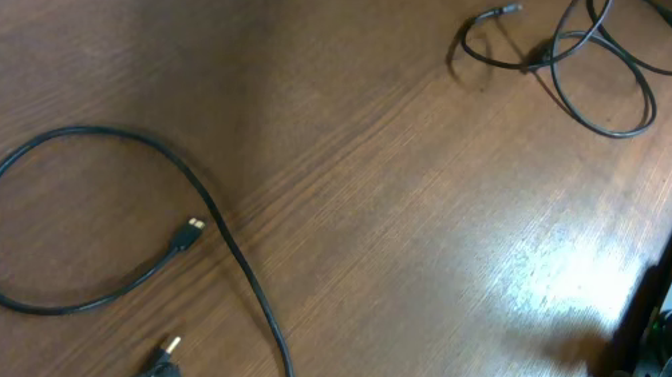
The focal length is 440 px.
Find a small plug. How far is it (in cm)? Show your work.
Position in the image: (190, 230)
Edges: (173, 248), (201, 220)
Size in pixels = sqrt((201 - 173)^2 + (248 - 220)^2) = 40 px
True size: about 2.9 cm
Depth = focal length * true size / size in pixels = 440 * 2.9 / 40 = 31.9 cm
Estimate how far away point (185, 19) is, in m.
0.405
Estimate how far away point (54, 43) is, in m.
0.361
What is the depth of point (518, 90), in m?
0.499
